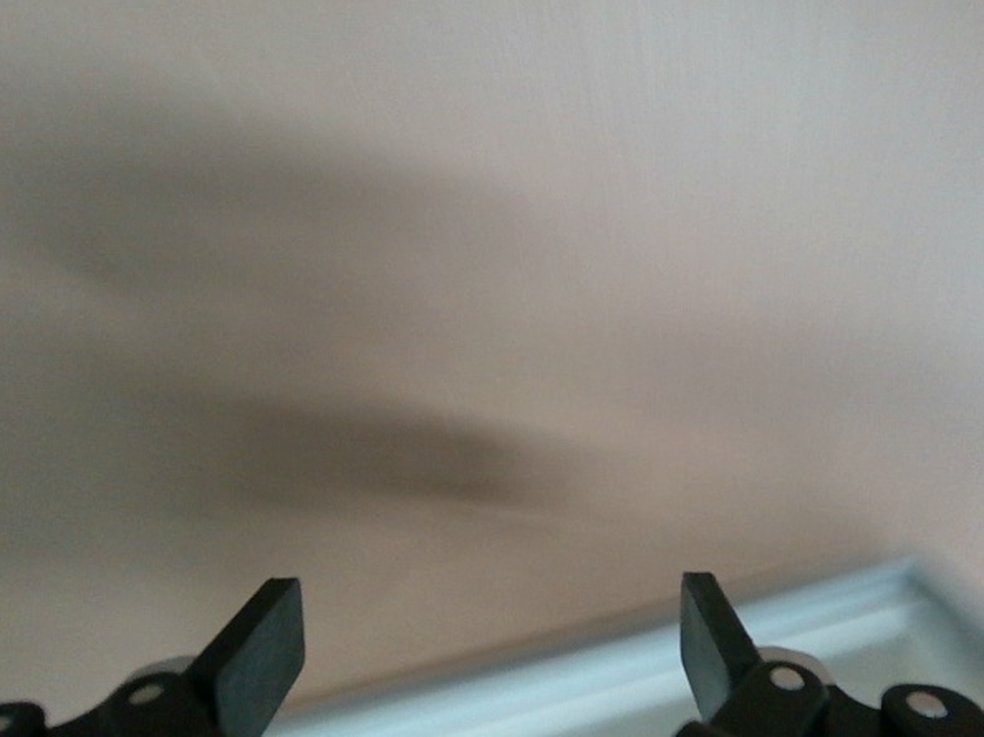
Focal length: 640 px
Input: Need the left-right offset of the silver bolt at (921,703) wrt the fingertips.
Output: right: 68 millimetres
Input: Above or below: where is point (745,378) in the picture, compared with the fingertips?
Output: above
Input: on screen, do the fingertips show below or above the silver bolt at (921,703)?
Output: above
